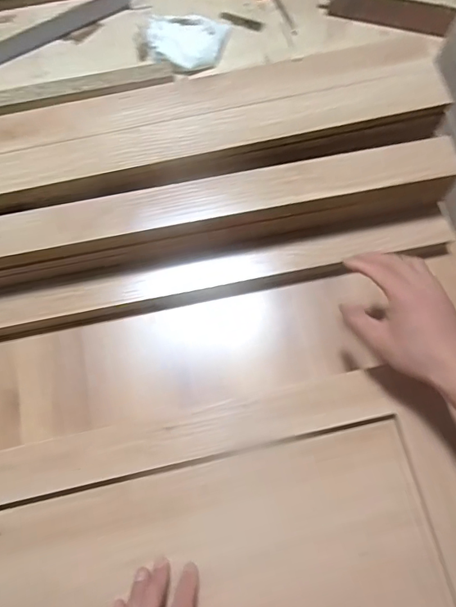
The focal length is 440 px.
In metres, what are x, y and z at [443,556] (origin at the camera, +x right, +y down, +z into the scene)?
(0.215, 0.254, 0.438)

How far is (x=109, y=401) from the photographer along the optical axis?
543mm

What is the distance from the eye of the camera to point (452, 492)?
45.3cm

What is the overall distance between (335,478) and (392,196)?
0.36 metres

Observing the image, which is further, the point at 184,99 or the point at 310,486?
the point at 184,99

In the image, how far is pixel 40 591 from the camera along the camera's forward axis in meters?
0.45

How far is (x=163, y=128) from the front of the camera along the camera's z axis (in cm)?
51.2

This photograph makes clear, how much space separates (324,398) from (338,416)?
0.081ft

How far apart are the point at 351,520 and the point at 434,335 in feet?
0.71

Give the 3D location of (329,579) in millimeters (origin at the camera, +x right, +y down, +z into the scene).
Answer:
(102, 279, 442)

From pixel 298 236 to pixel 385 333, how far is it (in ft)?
0.80

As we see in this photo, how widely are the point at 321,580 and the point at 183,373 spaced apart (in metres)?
0.27

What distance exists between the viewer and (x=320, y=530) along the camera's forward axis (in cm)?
45.9

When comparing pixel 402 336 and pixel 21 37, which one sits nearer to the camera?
pixel 402 336

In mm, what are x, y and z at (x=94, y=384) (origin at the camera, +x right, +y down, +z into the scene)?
(-169, 103, 554)

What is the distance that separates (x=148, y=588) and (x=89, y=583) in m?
0.07

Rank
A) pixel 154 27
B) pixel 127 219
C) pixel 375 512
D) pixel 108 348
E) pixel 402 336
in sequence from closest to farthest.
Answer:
pixel 402 336
pixel 375 512
pixel 127 219
pixel 108 348
pixel 154 27

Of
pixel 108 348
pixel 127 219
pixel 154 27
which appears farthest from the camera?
pixel 154 27

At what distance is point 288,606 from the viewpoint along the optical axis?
1.430ft

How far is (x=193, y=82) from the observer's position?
0.54m

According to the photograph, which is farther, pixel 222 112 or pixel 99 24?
pixel 99 24

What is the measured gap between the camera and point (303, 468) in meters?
0.48

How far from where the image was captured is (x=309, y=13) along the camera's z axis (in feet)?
2.36
